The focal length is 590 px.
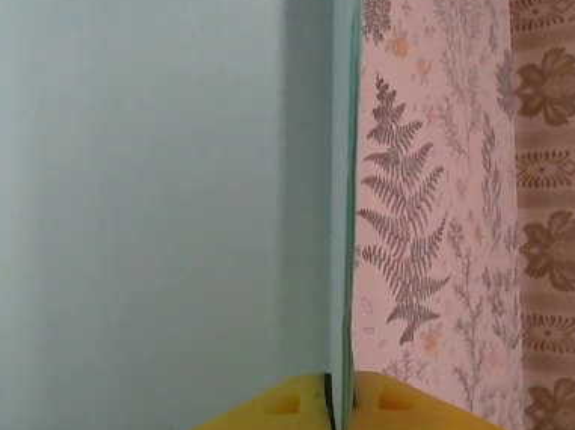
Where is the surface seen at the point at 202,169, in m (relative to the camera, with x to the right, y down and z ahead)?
(-0.020, -0.011, 0.139)

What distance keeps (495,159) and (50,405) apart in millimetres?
368

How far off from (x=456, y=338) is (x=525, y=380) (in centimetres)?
16.6

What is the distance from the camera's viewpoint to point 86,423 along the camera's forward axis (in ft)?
0.567

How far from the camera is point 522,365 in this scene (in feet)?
1.691

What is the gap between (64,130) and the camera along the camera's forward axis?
0.166 meters

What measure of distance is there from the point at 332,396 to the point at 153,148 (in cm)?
8.9

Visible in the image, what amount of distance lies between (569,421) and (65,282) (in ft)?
1.518

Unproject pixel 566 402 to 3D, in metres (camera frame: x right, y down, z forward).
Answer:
(0.236, 0.158, 0.489)

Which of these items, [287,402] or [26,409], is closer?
[287,402]

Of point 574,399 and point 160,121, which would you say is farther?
point 574,399

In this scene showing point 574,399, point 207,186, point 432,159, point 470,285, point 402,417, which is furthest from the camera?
point 574,399

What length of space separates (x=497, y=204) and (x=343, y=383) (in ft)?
1.319

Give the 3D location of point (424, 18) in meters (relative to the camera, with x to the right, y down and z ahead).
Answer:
(0.090, -0.128, 0.372)

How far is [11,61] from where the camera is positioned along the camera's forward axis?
0.170 metres

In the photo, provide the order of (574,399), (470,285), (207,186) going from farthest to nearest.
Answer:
(574,399), (470,285), (207,186)

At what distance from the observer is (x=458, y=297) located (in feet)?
1.306

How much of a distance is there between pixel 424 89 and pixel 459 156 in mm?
61

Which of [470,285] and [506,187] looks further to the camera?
[506,187]

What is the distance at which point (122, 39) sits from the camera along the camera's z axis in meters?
0.148

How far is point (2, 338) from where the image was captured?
0.600 ft

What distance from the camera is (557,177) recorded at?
0.490 m

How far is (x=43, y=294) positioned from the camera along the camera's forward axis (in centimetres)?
17.8
